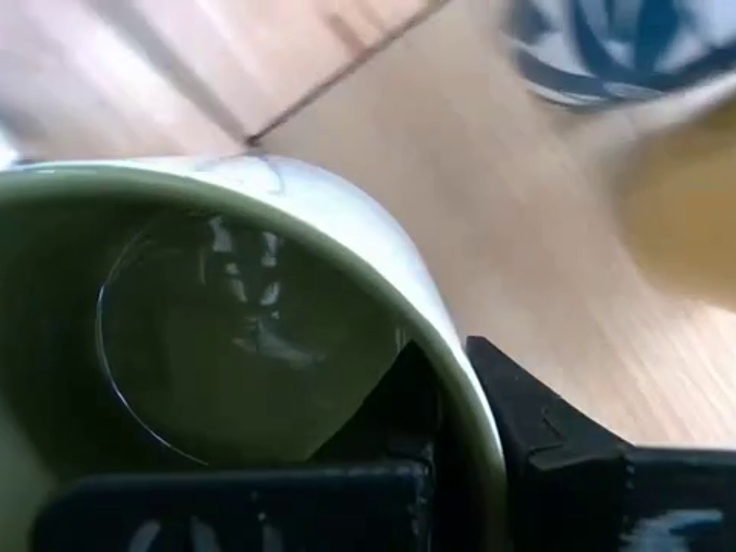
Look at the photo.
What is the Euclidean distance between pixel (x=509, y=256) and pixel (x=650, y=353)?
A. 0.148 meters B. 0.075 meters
B.
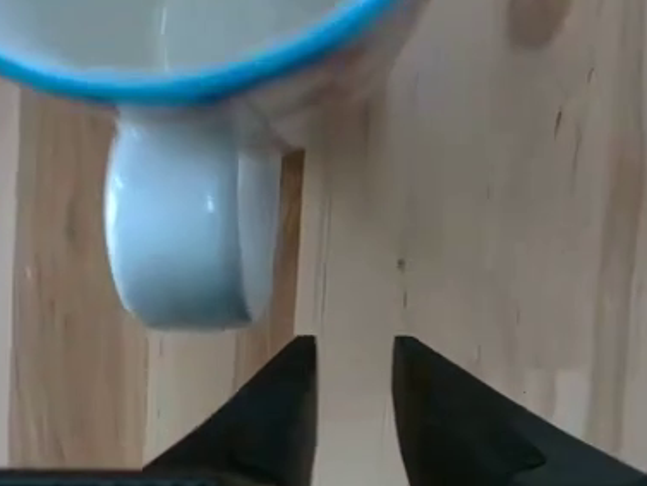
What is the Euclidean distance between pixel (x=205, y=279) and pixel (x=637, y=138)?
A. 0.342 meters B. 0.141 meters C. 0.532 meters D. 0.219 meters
B.
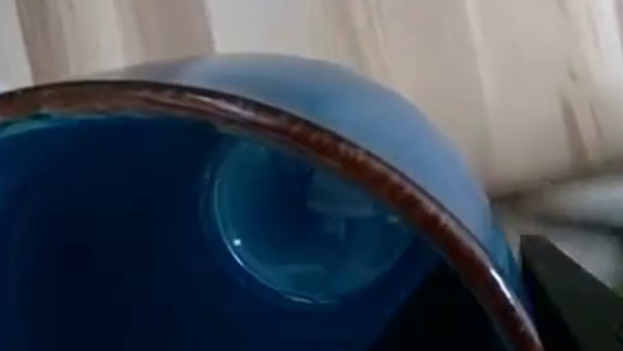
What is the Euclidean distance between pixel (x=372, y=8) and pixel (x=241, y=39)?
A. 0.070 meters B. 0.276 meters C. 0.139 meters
A.
